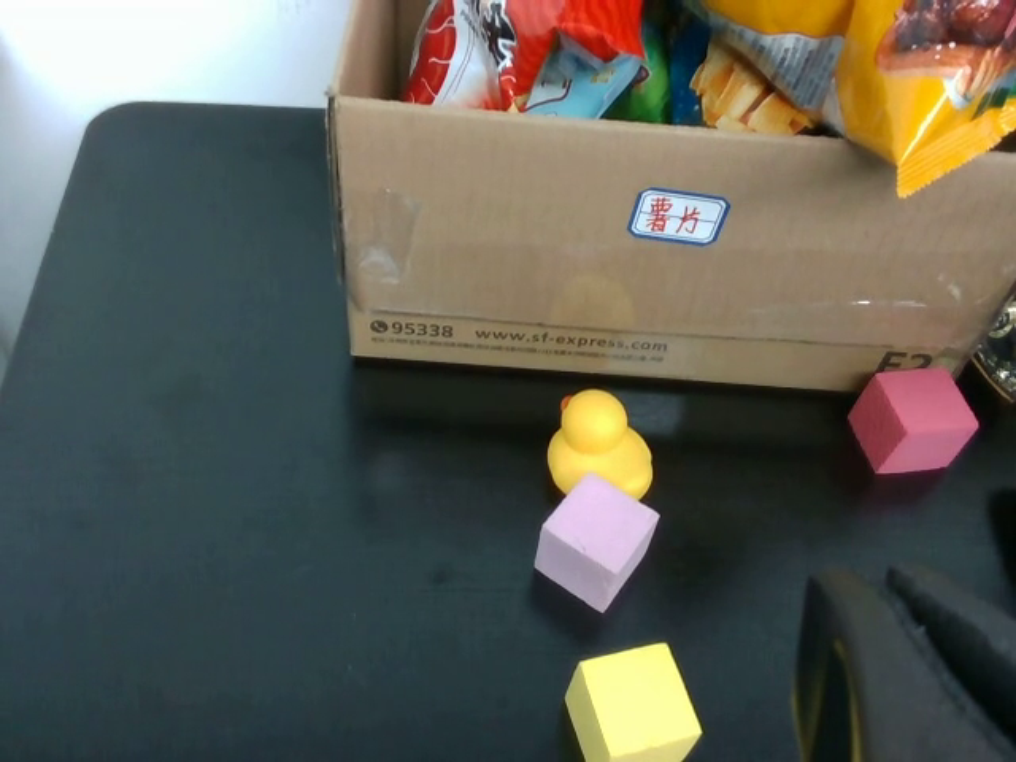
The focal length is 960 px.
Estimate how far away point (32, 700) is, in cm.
37.3
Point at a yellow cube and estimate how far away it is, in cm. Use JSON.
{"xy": [634, 707], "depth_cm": 35.2}
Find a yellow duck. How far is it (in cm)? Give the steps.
Pixel: (600, 445)
Endpoints: (552, 438), (647, 447)
Size in the image = √((647 − 552)² + (447 − 438)²) = 95 px
Actual size ≈ 4.5 cm
Depth = focal length × actual size ÷ size in the image = 960 × 4.5 ÷ 95 = 45.5 cm
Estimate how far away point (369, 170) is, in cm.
39.6
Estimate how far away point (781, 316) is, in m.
0.460
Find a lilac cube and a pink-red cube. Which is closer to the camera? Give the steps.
Lilac cube: at (597, 542), depth ≈ 39.8 cm
Pink-red cube: at (912, 423), depth ≈ 45.2 cm
Depths: 39.8 < 45.2
Closer to the camera: lilac cube
